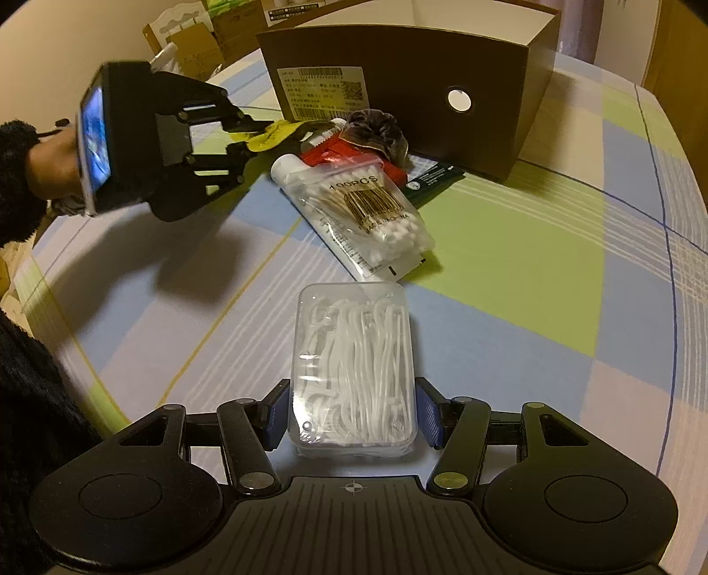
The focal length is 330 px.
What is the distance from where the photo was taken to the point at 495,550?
0.123 feet

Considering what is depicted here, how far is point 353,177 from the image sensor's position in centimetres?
20.9

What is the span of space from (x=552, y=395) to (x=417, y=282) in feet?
0.347

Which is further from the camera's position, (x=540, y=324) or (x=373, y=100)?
(x=373, y=100)

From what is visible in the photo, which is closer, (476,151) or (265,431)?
(265,431)

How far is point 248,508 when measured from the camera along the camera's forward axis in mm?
48

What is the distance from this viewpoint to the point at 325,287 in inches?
5.88

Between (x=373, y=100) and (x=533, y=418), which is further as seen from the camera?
(x=373, y=100)

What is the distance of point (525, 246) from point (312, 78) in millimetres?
230

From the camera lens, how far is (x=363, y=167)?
0.215 m

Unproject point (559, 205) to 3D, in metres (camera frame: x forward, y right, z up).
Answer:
(0.220, 0.166, 0.081)

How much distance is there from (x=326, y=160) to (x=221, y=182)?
8.4 cm

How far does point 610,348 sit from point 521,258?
0.086 meters

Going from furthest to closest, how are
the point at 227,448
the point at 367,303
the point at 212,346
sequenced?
the point at 212,346
the point at 367,303
the point at 227,448

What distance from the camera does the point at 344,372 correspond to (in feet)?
0.416

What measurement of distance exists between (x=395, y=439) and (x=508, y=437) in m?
0.043

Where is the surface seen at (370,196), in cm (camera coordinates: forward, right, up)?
(20.0, 1.1, 6.8)

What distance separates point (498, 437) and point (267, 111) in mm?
414

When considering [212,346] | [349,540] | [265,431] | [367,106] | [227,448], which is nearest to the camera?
[349,540]

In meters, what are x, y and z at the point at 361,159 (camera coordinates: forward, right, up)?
(0.221, 0.006, 0.104)

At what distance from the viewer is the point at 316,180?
0.211 metres

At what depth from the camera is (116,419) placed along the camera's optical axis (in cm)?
17.6

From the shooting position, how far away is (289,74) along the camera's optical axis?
253 mm
